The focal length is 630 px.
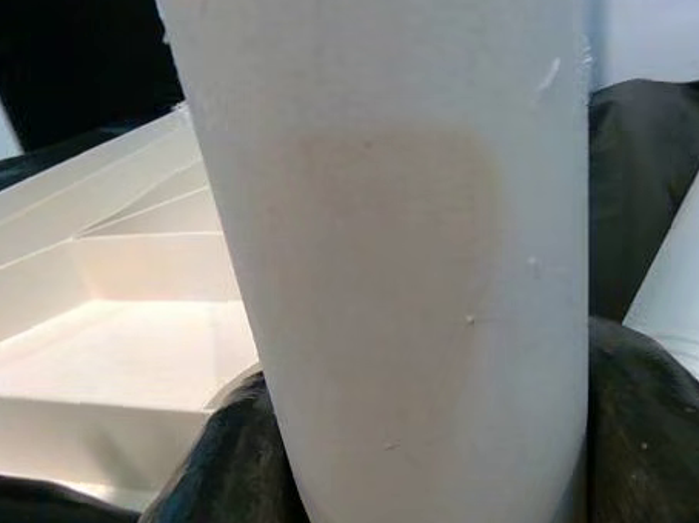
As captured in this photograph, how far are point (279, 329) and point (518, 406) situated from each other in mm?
26

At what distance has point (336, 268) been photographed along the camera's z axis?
5.7 cm

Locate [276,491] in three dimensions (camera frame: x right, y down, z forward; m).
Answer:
(-0.008, 0.024, 0.064)

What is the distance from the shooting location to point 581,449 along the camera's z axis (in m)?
0.07

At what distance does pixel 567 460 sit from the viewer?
2.62 inches

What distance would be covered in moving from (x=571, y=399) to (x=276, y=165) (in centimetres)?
3.9

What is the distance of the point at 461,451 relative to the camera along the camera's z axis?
6.3 cm

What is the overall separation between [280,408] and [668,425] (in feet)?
0.13

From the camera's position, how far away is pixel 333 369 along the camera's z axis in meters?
0.06

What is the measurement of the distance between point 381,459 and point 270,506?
12 mm

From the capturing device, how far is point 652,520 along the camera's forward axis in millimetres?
58

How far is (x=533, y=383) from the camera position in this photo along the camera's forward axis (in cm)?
6.2

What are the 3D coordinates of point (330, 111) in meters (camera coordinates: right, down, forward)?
(-0.002, -0.013, 0.055)

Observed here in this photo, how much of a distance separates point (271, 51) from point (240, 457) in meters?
0.04

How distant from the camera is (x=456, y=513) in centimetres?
6.4

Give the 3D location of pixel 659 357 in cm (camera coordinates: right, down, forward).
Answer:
(3.5, 1.1, 6.7)

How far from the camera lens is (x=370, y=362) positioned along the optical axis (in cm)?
5.9
